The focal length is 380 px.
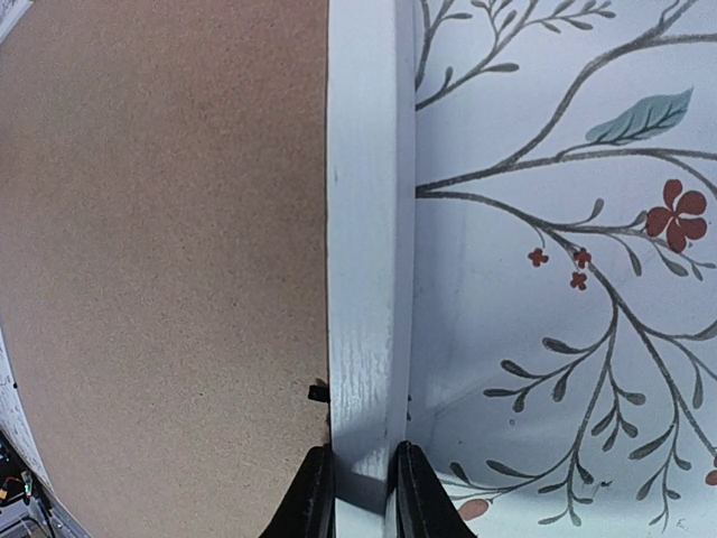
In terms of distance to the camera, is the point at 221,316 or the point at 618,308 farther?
the point at 221,316

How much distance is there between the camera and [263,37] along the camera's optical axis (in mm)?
88

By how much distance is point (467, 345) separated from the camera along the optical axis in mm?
86

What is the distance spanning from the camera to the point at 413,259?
8.7cm

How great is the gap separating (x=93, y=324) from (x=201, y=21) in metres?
0.127

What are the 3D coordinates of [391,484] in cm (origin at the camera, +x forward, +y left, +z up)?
(8.5, -0.8, -5.5)

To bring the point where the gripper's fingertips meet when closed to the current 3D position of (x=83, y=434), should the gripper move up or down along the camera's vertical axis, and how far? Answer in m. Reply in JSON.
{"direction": "down", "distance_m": 0.044}

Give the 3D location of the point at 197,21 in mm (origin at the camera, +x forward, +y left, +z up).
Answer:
(94, 50, 76)

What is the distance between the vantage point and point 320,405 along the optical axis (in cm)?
9.8

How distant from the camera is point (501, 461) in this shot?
8.7 cm

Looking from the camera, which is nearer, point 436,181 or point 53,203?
point 436,181

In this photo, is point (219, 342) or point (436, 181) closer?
point (436, 181)

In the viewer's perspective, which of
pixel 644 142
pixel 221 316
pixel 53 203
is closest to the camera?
pixel 644 142

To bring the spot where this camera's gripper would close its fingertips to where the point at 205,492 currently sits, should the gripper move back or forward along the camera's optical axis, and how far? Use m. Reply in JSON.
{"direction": "forward", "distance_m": 0.036}

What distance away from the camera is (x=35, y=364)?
178 mm

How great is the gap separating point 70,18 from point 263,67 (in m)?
0.137

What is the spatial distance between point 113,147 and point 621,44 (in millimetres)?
156

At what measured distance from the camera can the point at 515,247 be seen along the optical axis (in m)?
0.078

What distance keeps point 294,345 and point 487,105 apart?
7.5 cm

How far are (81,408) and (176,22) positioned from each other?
0.191 meters

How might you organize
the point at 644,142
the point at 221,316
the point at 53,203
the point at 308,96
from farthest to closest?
1. the point at 53,203
2. the point at 221,316
3. the point at 308,96
4. the point at 644,142

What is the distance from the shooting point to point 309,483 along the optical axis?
2.89 inches

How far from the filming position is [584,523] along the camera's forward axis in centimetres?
8.0

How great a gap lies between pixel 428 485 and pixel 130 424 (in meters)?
0.137

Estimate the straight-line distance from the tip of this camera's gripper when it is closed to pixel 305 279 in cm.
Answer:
5.1

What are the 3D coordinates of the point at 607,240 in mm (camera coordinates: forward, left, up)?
(70, -53, 6)

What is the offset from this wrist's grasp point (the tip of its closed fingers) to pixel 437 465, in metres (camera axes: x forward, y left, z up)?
(0.001, -0.020, -0.002)
